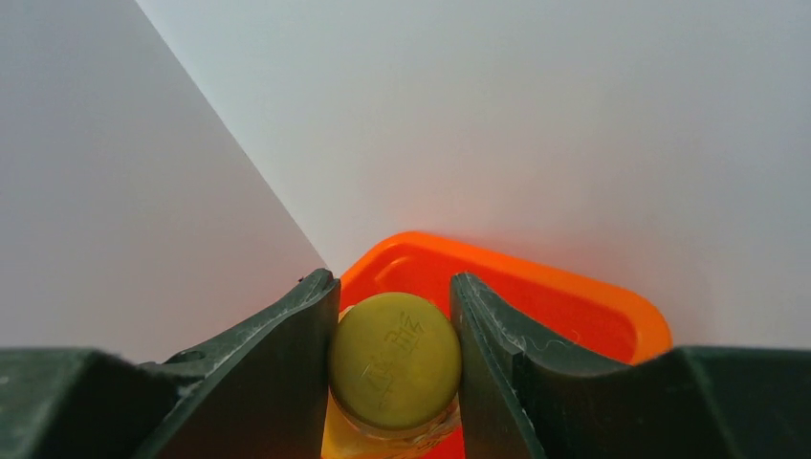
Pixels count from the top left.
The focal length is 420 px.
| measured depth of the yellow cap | 10.9 centimeters |
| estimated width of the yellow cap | 3.4 centimeters |
